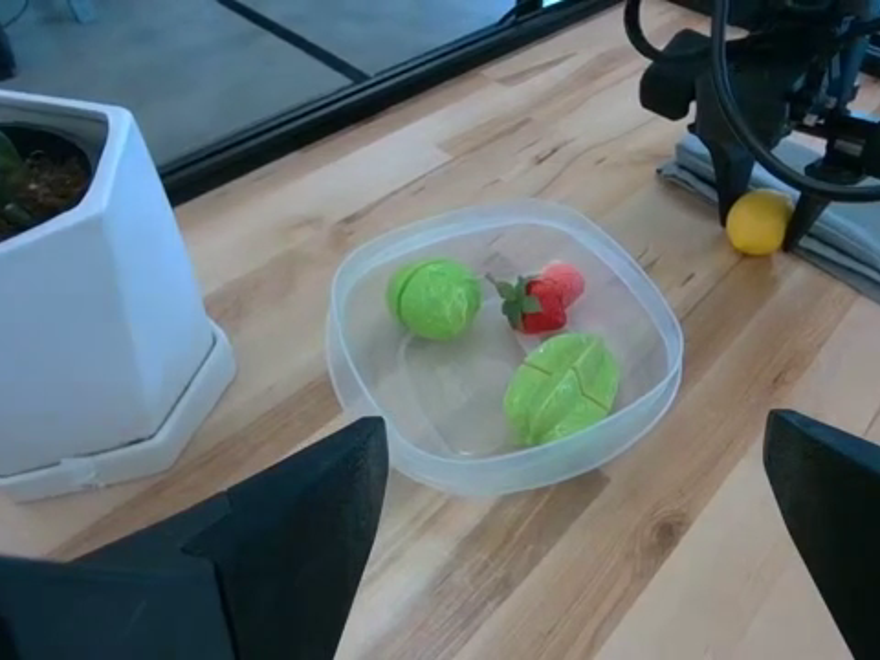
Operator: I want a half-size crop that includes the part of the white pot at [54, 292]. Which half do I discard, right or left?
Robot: right
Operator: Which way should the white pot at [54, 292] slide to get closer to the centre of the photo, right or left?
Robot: right
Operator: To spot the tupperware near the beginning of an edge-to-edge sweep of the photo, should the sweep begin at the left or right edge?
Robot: right
